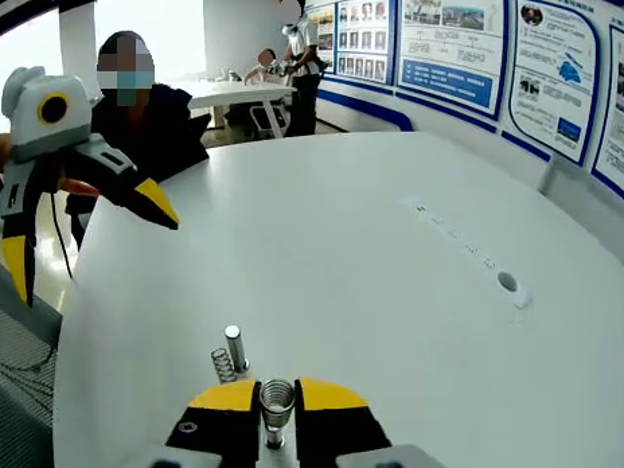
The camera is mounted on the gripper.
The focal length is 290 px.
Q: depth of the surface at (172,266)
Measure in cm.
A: 33.9 cm
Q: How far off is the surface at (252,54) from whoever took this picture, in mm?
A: 3714 mm
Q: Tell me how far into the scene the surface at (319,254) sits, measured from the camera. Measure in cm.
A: 38.0 cm
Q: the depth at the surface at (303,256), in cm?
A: 37.5 cm
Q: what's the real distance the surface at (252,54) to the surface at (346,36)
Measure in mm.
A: 1622 mm
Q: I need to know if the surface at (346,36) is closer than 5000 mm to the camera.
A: yep
